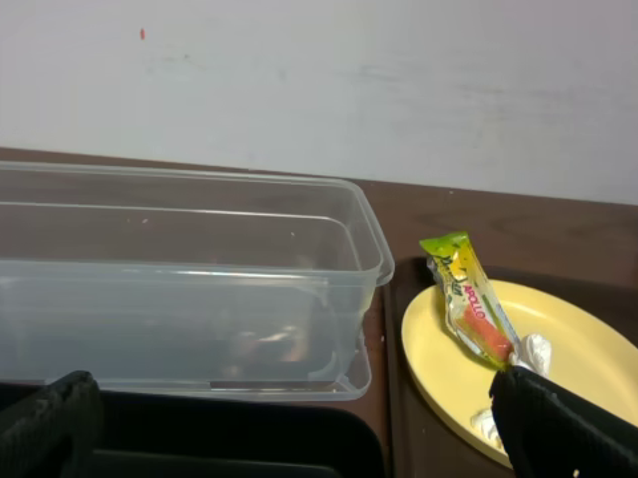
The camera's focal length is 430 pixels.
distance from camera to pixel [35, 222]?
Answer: Approximately 13.6 inches.
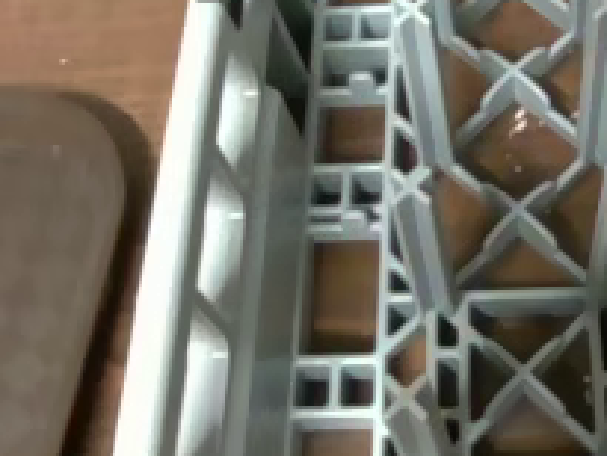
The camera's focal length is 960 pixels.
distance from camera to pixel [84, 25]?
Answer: Approximately 15.6 inches.
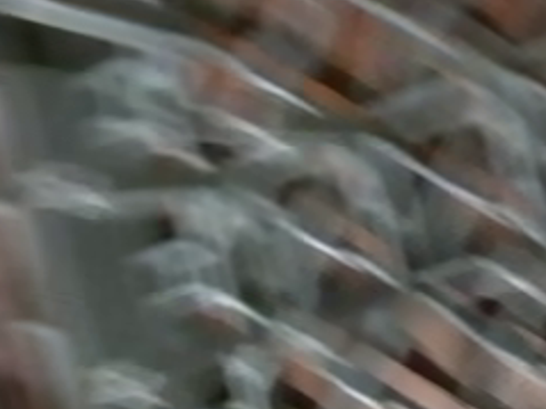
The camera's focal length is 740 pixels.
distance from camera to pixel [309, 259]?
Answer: Approximately 10.3 inches.
